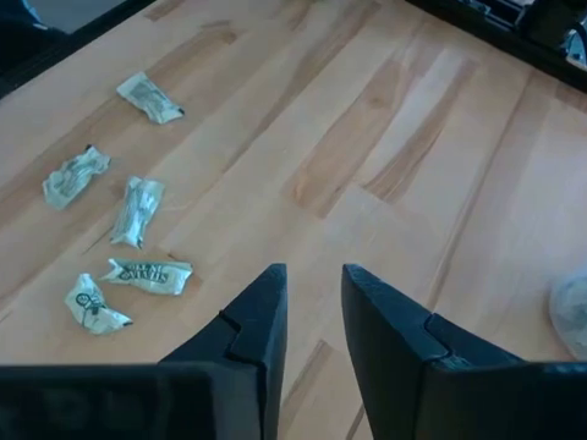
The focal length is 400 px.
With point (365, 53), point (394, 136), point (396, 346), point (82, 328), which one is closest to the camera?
point (396, 346)

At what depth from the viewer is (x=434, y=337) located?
68mm

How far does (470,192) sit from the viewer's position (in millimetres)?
356

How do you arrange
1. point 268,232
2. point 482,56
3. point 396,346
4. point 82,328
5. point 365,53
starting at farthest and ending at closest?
1. point 482,56
2. point 365,53
3. point 268,232
4. point 82,328
5. point 396,346

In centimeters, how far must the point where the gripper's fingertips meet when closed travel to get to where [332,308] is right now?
18.0

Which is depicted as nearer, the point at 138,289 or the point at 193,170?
the point at 138,289

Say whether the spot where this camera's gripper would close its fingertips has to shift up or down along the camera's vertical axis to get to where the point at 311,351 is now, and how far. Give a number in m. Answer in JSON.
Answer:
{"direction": "down", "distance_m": 0.069}

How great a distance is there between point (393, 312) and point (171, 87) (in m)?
0.334

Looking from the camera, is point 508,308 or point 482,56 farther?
point 482,56

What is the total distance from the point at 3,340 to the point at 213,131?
0.691 ft

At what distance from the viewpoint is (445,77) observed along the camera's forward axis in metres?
0.427

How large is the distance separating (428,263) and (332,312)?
0.297 ft

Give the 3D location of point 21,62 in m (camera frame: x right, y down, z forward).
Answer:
(-0.234, -0.135, 0.334)

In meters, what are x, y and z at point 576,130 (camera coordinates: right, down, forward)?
(0.298, -0.095, 0.422)

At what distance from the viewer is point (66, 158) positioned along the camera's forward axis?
30.2 cm

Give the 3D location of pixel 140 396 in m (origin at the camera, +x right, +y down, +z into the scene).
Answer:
(-0.013, 0.015, 0.034)

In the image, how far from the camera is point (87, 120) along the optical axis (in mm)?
322

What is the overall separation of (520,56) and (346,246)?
13.52 inches

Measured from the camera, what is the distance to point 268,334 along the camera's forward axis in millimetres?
68

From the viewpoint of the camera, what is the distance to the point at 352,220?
320 millimetres

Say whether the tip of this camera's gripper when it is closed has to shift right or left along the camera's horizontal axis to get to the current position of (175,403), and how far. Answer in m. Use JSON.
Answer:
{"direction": "left", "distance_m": 0.018}

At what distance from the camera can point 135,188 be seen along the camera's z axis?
0.954 feet

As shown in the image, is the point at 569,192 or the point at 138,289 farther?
the point at 569,192

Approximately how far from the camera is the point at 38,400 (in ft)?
0.109

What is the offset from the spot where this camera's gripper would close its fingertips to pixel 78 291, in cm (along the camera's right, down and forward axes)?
(-14.0, 2.6, 13.1)

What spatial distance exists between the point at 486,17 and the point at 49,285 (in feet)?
1.674

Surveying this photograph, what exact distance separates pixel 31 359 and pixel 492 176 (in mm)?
386
